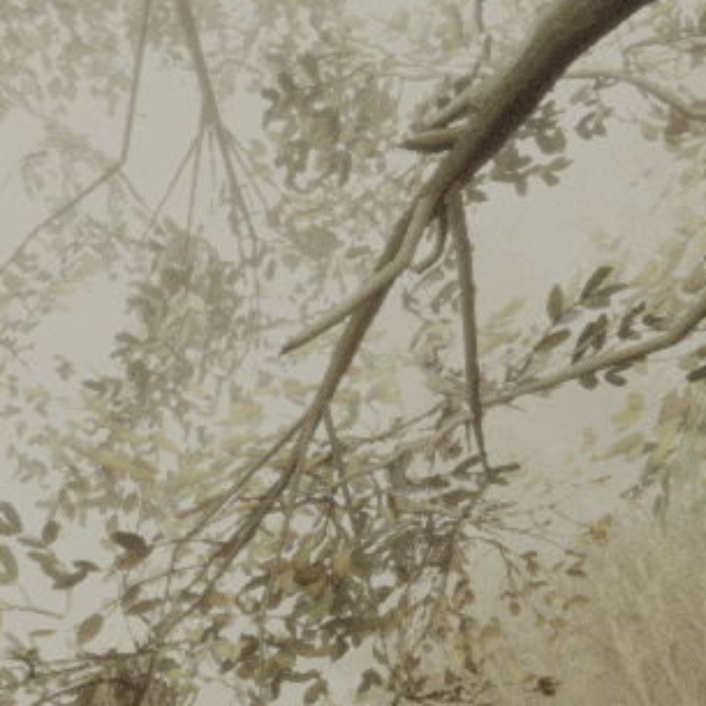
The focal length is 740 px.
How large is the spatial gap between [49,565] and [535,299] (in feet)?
108

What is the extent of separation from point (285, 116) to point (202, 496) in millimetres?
3382

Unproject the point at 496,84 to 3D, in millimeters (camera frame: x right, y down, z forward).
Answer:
(480, -880, 2783)

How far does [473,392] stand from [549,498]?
22.7m

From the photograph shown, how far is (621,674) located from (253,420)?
4671 mm

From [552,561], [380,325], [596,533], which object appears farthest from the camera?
[380,325]

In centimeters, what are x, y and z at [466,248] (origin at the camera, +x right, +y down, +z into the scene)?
(43, -37, 302)

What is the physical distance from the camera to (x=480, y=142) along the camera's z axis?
281cm

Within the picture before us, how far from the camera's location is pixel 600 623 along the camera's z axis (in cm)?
649

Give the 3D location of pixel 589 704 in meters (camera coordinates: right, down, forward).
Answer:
(2.65, 3.99, 7.89)

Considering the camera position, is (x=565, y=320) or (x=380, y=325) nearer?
(x=565, y=320)

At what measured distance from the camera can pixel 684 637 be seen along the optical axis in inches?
271

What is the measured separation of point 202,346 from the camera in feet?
21.2

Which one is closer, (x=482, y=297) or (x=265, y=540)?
(x=265, y=540)

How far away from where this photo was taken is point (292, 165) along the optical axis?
4.97 m

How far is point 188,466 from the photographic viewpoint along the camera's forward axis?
4.15 m

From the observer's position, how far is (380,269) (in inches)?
122

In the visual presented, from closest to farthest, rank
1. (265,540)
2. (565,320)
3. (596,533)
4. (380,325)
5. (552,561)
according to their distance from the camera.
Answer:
(565,320) → (596,533) → (265,540) → (552,561) → (380,325)

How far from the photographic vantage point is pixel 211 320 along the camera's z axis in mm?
6440

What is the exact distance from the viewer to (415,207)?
2.98 m

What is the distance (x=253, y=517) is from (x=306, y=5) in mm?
6549

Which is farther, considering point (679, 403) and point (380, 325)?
point (380, 325)

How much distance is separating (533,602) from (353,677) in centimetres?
1451
